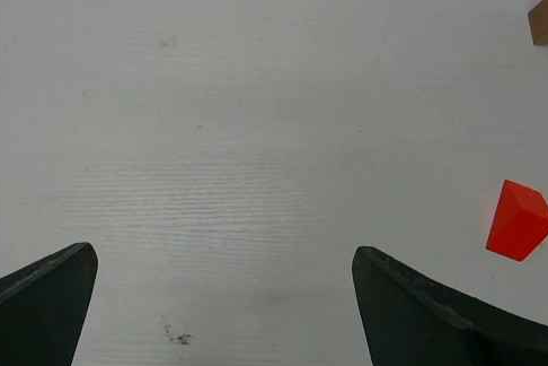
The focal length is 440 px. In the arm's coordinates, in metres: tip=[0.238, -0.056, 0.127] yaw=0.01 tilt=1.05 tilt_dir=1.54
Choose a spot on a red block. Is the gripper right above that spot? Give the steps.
Red block: at (523, 220)
Spot straight below the gripper: (218, 265)
Gap right in the picture ≈ 0.180 m
Gap up in the picture ≈ 0.026 m
Picture right, in the arm's axes = (cos(yaw), sin(yaw)) = (cos(0.01), sin(0.01)) = (1.000, 0.010)
Picture up, in the arm's axes = (-sin(yaw), cos(yaw)) = (-0.010, 1.000)
Move = gap right × picture right + gap up × picture up = 0.180 × (1.000, 0.010) + 0.026 × (-0.010, 1.000) = (0.180, 0.028) m
New position = tip + move = (0.238, -0.056) + (0.180, 0.028) = (0.418, -0.028) m
Distance to move = √(0.180² + 0.028²) = 0.182 m
Lined up (within 0.02 m)? 0.182 ≥ 0.02, so no
